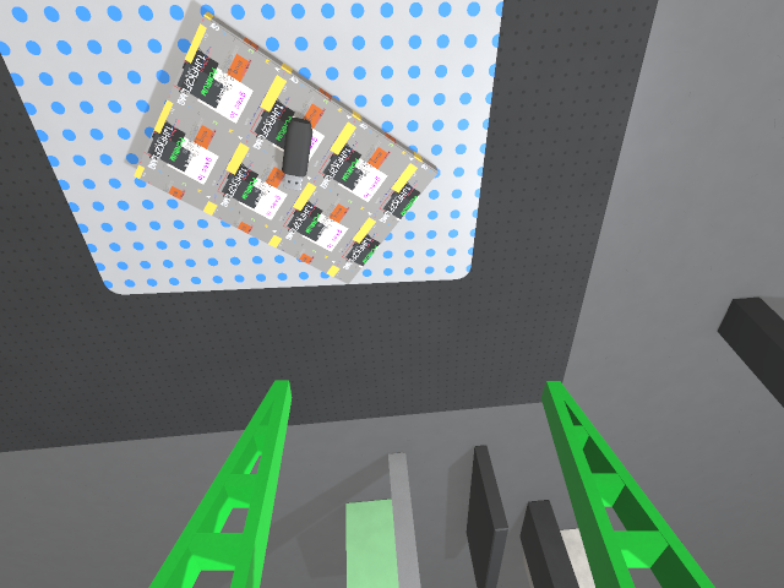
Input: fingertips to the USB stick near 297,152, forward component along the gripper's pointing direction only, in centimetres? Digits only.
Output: 23.0
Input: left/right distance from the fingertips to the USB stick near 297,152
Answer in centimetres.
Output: 6.8 left
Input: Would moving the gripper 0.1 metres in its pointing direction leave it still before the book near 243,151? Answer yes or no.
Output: yes
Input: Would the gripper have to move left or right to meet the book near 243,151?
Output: left
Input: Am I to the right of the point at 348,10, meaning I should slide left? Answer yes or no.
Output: yes
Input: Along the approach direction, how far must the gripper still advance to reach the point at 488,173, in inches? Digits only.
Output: 10.2
